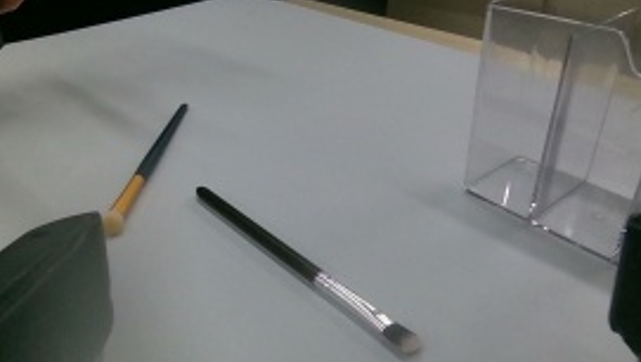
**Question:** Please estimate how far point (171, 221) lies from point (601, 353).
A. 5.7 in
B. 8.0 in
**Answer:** B.

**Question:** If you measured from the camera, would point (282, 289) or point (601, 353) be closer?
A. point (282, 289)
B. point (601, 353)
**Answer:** B.

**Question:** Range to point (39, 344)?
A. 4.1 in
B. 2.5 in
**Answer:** B.

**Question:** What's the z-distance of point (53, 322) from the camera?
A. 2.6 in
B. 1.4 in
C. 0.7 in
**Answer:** A.

